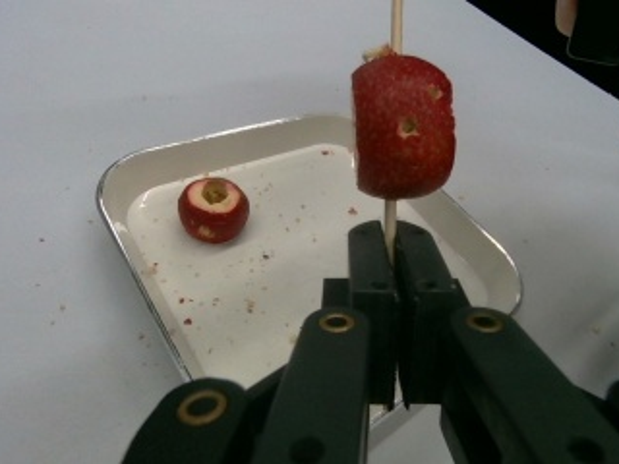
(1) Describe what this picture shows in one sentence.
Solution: A dark gripper holds a skewered red piece that looks like fruit above a shallow metal-rimmed tray, where another red piece with a hole in its top sits among scattered crumbs.
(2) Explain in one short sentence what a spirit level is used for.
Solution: A spirit level is used to check whether a surface is perfectly horizontal or vertical.
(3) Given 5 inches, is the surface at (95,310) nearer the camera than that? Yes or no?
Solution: no
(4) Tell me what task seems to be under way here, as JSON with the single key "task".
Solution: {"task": "putting red fruit on a wooden skewer"}
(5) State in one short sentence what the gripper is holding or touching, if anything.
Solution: The gripper is holding a thin wooden stick with a red fruit-like piece on it.
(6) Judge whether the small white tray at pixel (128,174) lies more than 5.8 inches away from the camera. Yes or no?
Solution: yes
